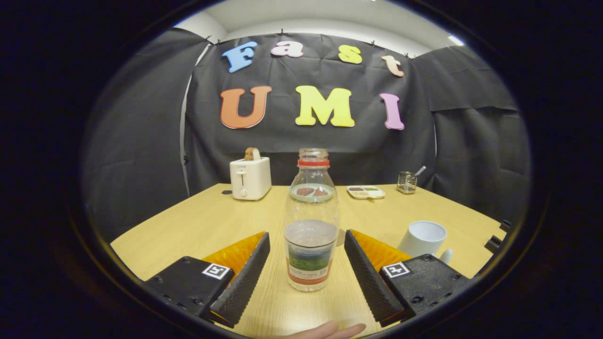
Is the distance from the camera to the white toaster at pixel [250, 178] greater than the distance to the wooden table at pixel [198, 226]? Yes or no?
Yes.
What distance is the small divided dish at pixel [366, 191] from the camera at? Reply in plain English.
Seen from the camera, the small divided dish at pixel [366, 191] lies at a depth of 62.8 cm.
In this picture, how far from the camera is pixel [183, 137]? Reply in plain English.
The range from the camera to pixel [183, 137] is 71.6 cm.
